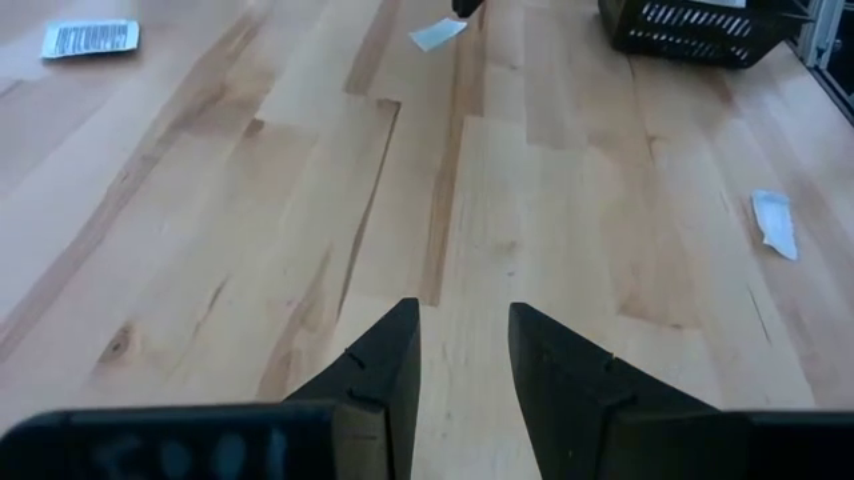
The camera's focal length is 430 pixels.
Operator: Work out how much the end effector should move sideways and vertically to point at the small white packet at column 90, row 38. Use centimeters. Write numbers in words.
Robot: left: twenty-five centimetres, up: nine centimetres
Operator: What's the along-axis gap between the gripper tips and the small white packet at column 90, row 38 (centimeters)? Write numbers in words.
Robot: twenty-three centimetres
